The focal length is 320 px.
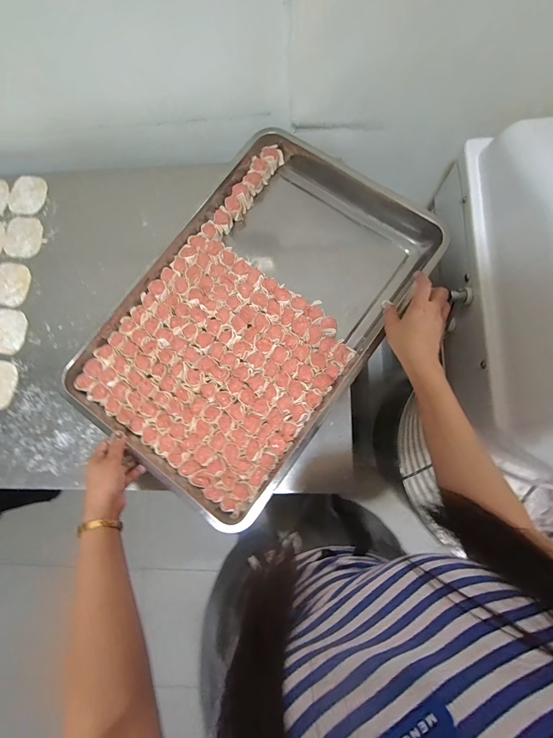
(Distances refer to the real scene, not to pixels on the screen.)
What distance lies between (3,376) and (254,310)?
464mm

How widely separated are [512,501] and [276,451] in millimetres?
293

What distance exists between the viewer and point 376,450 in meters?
0.911

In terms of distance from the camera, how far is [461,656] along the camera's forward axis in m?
0.171

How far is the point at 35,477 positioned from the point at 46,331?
0.254 meters

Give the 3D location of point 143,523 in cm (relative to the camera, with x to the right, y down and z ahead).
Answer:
(-54.3, 62.6, 129.9)

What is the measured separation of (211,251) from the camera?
55.8 centimetres

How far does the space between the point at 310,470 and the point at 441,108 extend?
0.677 m

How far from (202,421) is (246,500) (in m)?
0.139

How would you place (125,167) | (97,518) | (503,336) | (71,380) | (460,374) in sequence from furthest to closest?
(125,167)
(460,374)
(71,380)
(503,336)
(97,518)

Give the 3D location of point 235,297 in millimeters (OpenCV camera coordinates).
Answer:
(-70, -121, 543)

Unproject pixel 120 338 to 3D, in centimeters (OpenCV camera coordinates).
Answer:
(-26.5, -5.1, 54.2)

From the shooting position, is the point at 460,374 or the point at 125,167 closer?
the point at 460,374

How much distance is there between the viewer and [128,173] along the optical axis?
2.183 feet

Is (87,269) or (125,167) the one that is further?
(125,167)

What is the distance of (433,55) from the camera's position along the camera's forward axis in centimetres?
51.0

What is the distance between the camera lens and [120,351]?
1.762 ft

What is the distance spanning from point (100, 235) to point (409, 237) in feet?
1.897

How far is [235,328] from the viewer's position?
0.535m

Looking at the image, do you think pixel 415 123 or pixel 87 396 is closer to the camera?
pixel 87 396

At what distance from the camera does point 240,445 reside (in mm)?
502

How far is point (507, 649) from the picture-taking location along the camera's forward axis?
17.0cm

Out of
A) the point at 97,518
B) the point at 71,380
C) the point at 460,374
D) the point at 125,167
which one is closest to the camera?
the point at 97,518
